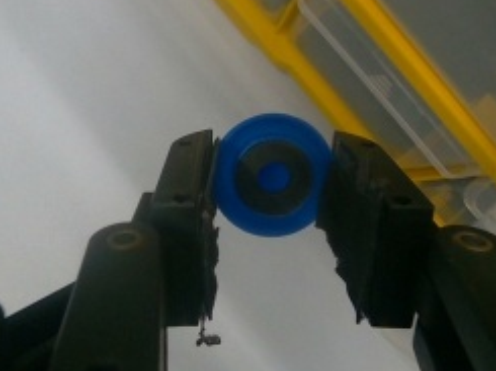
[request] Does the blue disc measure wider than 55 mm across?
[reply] No.
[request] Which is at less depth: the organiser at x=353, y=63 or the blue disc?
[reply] The blue disc.
